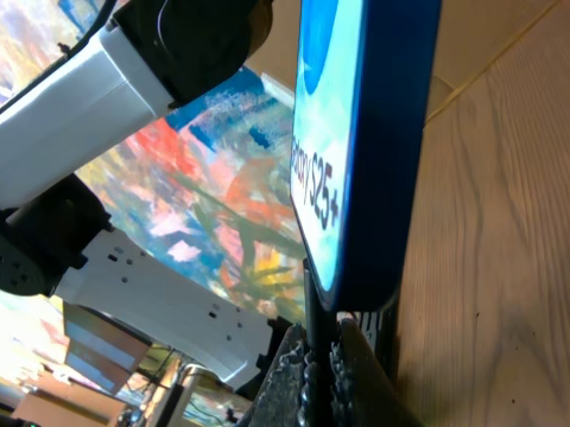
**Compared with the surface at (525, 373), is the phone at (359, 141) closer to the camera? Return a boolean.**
true

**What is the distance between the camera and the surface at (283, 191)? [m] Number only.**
1.027

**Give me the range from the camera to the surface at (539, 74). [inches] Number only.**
20.1

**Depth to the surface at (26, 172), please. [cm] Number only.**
28.5

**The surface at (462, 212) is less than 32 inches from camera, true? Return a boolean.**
true

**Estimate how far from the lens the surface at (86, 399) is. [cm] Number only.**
303.4

